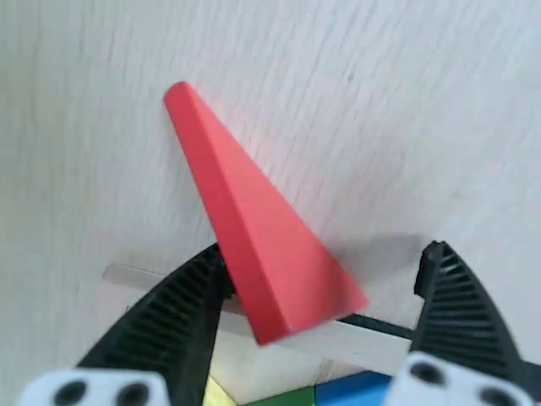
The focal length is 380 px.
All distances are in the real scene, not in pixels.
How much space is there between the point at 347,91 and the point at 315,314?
0.062m

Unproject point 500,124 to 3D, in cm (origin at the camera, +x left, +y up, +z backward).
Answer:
(-6.7, 2.1, -10.9)

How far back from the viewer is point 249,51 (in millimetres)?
101

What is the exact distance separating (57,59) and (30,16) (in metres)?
0.012

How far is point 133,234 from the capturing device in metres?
0.129

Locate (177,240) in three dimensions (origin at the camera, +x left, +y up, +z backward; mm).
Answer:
(30, -15, -130)

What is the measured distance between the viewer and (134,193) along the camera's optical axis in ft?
0.398

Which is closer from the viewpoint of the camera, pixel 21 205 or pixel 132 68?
pixel 132 68

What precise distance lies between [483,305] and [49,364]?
0.545ft

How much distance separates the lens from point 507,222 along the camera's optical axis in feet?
0.407

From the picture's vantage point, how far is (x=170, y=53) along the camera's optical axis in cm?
10.1

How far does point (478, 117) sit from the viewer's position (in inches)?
4.27

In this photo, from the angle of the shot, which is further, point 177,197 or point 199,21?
point 177,197

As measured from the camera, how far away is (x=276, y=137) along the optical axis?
112 mm

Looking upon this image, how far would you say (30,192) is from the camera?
12.2cm

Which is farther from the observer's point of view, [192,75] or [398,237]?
[398,237]

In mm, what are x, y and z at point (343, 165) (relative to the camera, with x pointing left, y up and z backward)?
(-23, 10, -115)

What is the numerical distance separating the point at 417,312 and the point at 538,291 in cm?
4.2

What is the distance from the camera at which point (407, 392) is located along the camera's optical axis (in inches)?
2.77

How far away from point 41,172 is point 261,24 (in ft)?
0.262
